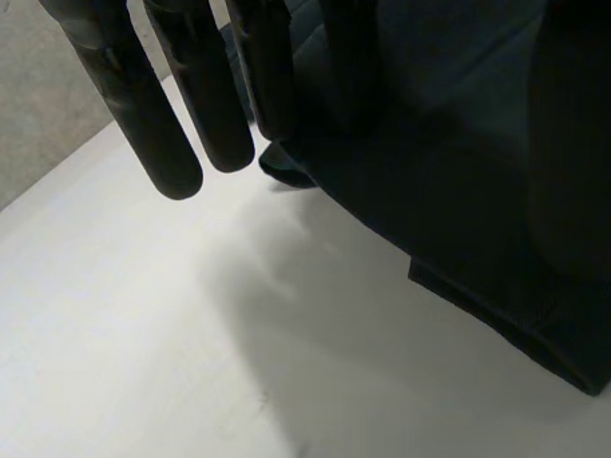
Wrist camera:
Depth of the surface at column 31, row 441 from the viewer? 8.1 inches
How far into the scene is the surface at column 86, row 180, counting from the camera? 19.2 inches
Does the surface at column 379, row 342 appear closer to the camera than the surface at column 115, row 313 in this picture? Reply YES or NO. YES
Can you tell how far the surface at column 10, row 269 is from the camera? 16.3 inches
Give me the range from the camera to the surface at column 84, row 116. 24.9 inches
